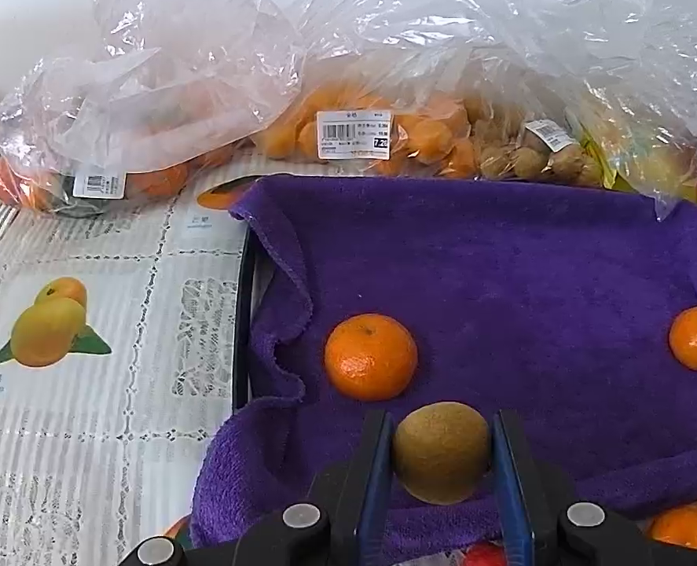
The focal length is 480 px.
Is the distance from the camera to the surface at [345, 535] smaller than the distance from the camera to the surface at [227, 176]? Yes or no?
yes
Please report the distance between the lens and the surface at [354, 264]. Answer in inches.
11
How much farther away does the surface at [628, 293] sit than the surface at [48, 109] (inches)?
2
